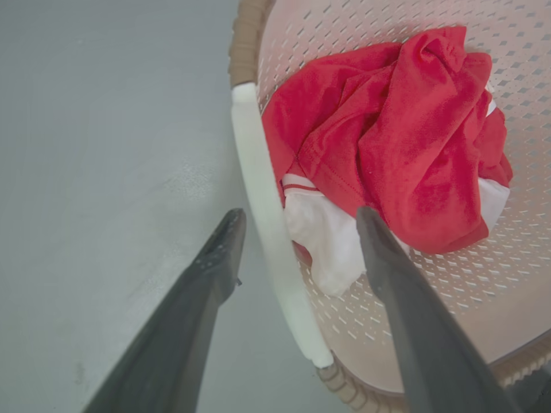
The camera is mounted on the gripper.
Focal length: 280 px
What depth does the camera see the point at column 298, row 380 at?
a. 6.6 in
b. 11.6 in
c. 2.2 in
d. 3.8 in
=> b. 11.6 in
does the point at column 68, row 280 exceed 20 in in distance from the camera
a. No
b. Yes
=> a. No
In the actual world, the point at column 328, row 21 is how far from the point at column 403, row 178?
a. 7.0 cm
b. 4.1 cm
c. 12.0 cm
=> c. 12.0 cm
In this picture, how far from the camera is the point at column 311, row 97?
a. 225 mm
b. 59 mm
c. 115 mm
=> a. 225 mm
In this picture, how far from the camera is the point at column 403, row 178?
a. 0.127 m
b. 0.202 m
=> b. 0.202 m
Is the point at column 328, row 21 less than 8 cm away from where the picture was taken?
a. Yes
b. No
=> b. No
